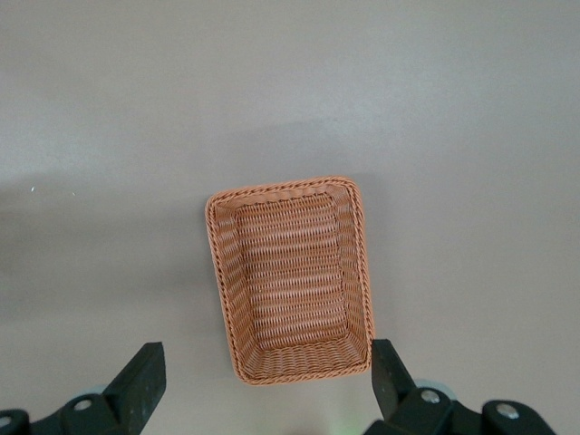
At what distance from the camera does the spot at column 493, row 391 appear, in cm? 66.2 centimeters.
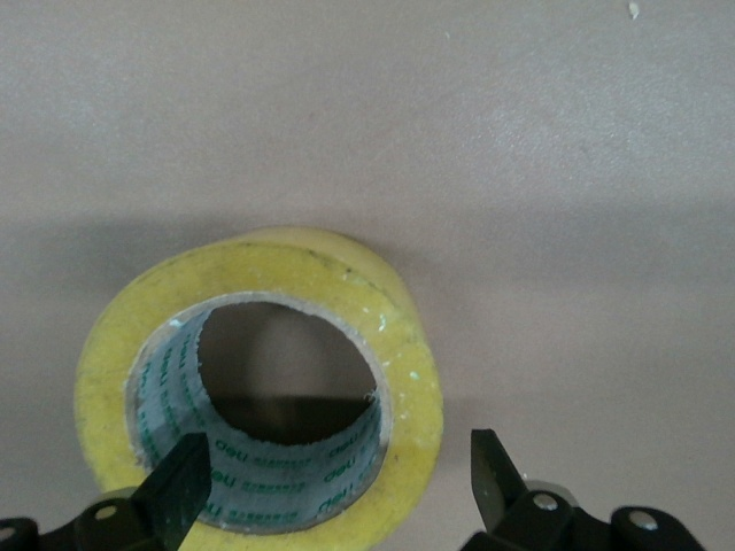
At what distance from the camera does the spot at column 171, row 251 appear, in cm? 16.3 centimeters.
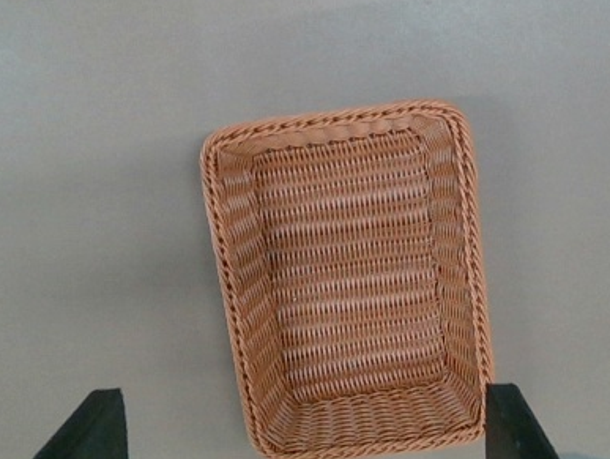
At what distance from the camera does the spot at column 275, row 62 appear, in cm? 58.1 centimeters.
